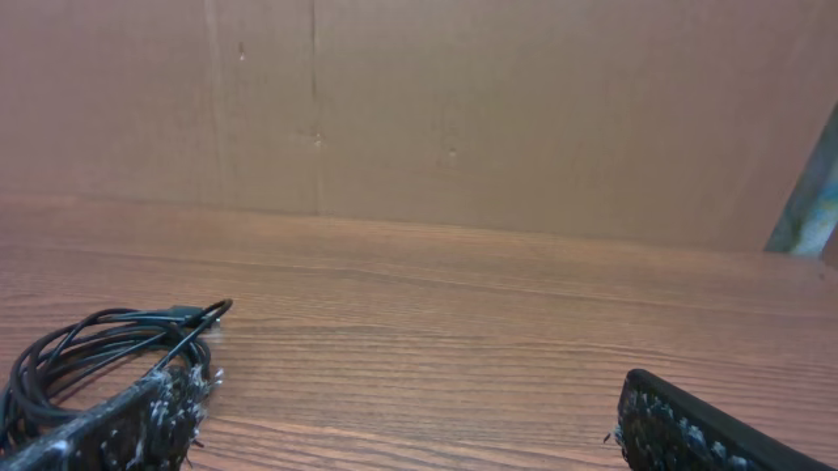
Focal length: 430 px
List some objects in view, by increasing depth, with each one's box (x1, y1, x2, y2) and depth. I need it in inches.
- black coiled cable: [0, 300, 232, 457]; 13.1 in
- brown cardboard panel: [317, 0, 838, 250]; 21.9 in
- brown cardboard panel: [0, 0, 219, 203]; 23.8 in
- brown cardboard panel: [207, 0, 318, 213]; 24.0 in

